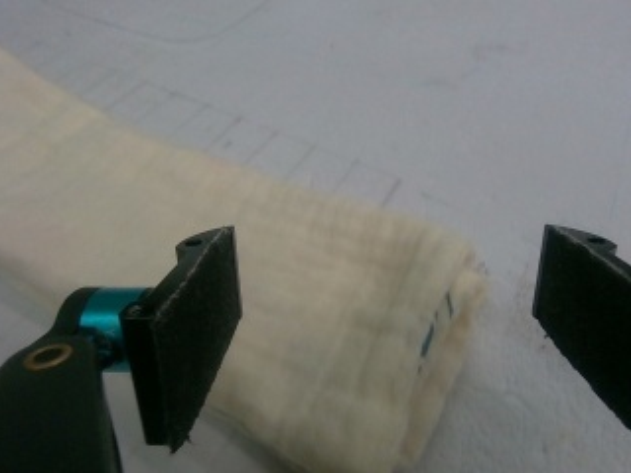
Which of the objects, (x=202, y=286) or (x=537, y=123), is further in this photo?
(x=537, y=123)

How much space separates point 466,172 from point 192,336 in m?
0.129

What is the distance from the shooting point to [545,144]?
0.171 meters

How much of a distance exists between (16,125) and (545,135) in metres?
0.215

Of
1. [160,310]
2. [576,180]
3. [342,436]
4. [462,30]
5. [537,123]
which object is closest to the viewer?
[160,310]

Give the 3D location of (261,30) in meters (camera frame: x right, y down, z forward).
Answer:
(-0.029, -0.114, 0.238)

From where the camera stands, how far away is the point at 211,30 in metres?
0.240

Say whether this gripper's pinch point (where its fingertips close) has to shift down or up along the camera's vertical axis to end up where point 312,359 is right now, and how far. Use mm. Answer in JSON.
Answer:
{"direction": "down", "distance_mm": 17}

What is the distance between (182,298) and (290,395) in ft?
0.099

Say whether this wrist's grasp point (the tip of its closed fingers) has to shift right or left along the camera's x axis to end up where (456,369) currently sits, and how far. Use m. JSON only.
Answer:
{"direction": "right", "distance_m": 0.024}

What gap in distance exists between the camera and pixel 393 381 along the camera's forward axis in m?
0.083

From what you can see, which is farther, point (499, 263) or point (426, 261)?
point (499, 263)

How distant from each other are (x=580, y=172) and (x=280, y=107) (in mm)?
129

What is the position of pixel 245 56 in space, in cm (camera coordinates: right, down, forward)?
(-3.6, -9.3, 22.3)

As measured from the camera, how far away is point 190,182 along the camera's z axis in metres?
0.139

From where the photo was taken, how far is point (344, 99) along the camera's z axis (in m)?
0.196

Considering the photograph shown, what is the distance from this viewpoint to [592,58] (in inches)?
8.16

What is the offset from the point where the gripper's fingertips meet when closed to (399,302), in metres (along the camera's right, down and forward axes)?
(0.002, 0.006, -0.019)

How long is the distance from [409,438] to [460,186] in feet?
0.309

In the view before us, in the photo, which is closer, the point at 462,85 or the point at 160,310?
the point at 160,310

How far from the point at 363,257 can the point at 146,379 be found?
0.058 meters

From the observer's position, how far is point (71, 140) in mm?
165

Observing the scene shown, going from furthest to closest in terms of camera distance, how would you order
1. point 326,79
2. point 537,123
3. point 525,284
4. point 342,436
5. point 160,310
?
point 326,79
point 537,123
point 525,284
point 342,436
point 160,310

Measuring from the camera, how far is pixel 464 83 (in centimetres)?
19.9

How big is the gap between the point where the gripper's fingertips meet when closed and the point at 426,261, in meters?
0.018

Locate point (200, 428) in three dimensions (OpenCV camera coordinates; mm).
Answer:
(-30, 50, 113)

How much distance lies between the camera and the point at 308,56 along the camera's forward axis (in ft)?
0.719
